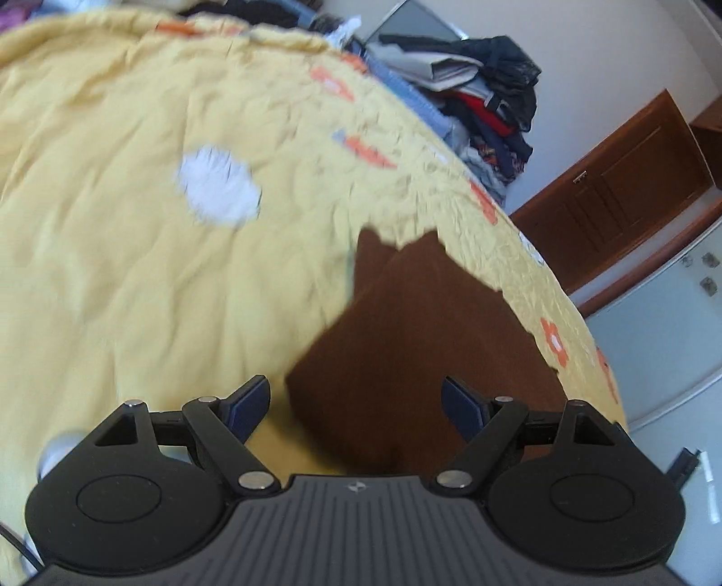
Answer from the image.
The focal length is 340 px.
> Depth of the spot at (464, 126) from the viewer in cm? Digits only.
181.3
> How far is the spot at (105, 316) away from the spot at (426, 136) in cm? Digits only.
69.2
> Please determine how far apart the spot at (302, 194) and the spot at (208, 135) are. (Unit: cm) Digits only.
9.0
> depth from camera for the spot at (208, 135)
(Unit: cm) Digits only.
22.0
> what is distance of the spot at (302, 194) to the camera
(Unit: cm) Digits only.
25.8
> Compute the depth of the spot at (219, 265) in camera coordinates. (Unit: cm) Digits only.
17.6
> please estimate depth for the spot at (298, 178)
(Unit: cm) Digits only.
26.5
